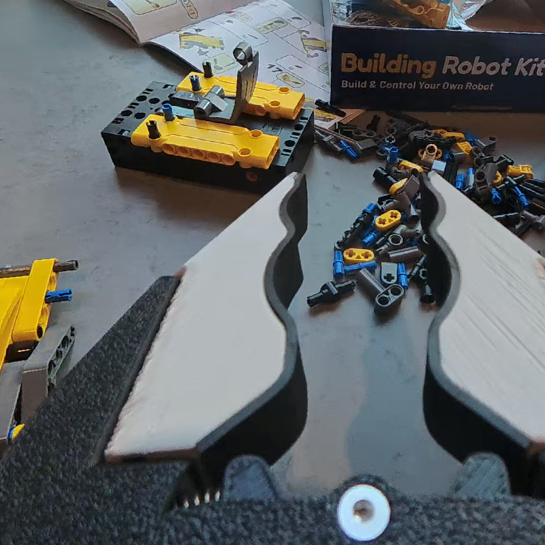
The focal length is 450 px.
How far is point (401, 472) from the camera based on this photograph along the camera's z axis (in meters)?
0.168

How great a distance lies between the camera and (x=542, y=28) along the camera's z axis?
1.214ft

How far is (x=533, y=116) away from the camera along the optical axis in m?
0.292

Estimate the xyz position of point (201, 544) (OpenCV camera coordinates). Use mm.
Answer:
(-7, 29, 55)

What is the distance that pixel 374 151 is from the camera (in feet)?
0.909

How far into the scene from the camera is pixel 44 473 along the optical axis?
0.070 metres

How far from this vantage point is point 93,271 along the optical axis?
23.7cm

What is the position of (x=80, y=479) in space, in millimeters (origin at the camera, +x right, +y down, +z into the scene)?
(-23, 26, 68)

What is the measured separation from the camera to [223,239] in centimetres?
10.8

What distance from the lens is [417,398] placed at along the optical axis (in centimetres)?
18.2

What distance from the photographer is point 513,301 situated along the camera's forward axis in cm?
8.0
